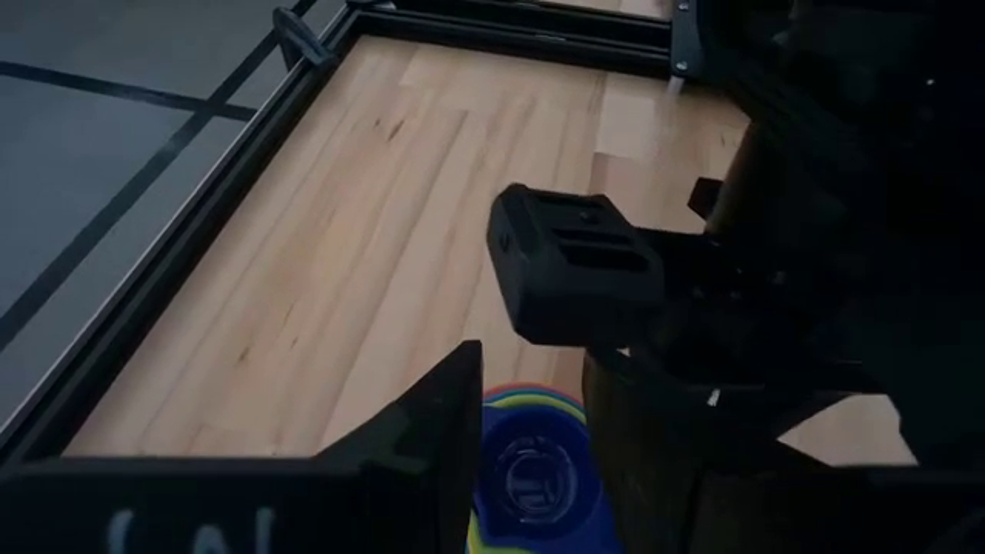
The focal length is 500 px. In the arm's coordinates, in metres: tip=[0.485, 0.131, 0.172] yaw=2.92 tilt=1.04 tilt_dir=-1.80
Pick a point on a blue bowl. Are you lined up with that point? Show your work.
Blue bowl: at (531, 485)
Going straight down, the gripper lands at: (521, 508)
Offset right in the picture ≈ 0.005 m
Offset up in the picture ≈ 0.009 m
Picture right, in the arm's axes = (cos(yaw), sin(yaw)) = (cos(2.92), sin(2.92)) = (-0.976, 0.220)
Picture up, in the arm's axes = (-sin(yaw), cos(yaw)) = (-0.220, -0.976)
Move = offset right · picture right + offset up · picture up = 0.005 · (-0.976, 0.220) + 0.009 · (-0.220, -0.976) = (-0.007, -0.008) m
Target = tip + move = (0.485, 0.131) + (-0.007, -0.008) = (0.478, 0.123) m
Distance to move = √((-0.007)² + (-0.008)²) = 0.011 m
Lined up (within 0.02 m)? 0.011 < 0.02, so yes
